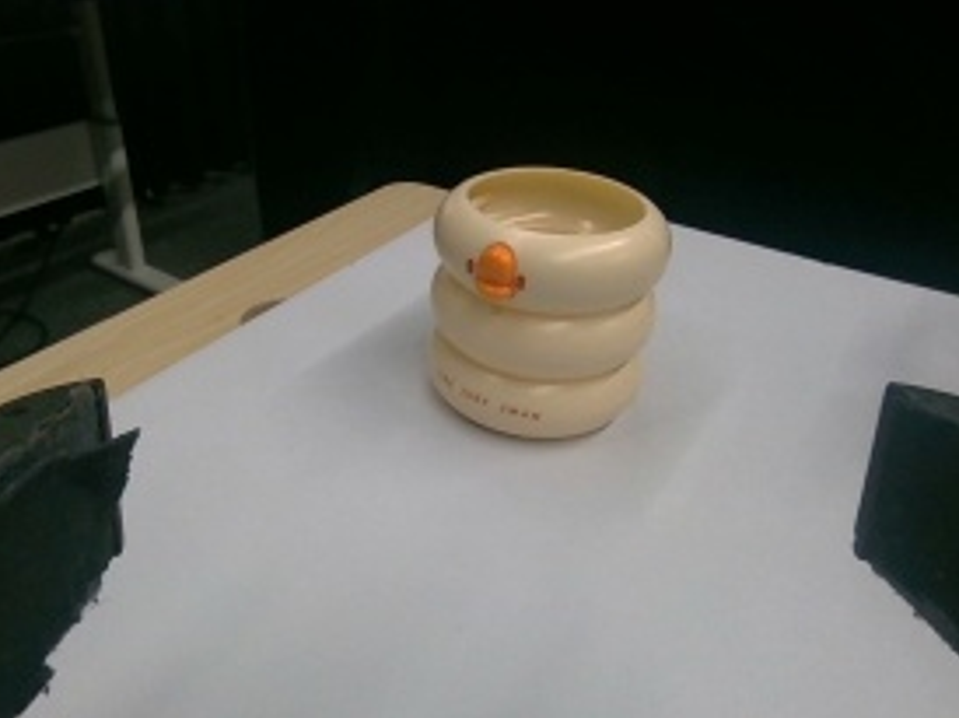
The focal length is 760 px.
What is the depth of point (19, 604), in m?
0.067
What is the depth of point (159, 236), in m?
2.035
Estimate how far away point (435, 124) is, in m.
1.081
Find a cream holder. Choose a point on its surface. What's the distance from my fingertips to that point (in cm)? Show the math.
Where the fingertips would meet: pixel (489, 400), depth: about 11.2 cm
Cream holder: pixel (565, 250), depth: about 29.0 cm
Forward = object depth - fingertip depth = 29.0 - 11.2 = 17.8 cm
Right of the fingertips: about 4.6 cm
Down from the fingertips: about -4.7 cm
Straight-line distance = sqrt(forward^2 + right^2 + down^2) = sqrt(17.8^2 + 4.6^2 + (-4.7)^2) = 19.0 cm
